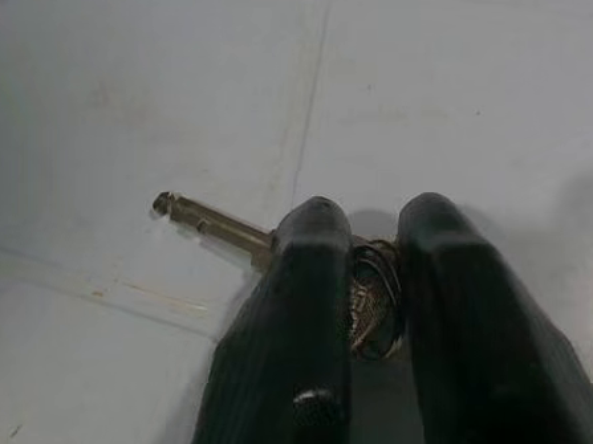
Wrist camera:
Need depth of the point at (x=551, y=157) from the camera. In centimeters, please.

12.0 cm.

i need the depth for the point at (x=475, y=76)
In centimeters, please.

13.3 cm.

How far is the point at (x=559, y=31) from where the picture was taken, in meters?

0.137 m.

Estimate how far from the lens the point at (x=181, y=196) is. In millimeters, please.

124 mm.

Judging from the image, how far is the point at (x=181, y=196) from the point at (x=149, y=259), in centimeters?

1.5 cm.

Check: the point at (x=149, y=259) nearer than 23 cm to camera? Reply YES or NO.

YES.

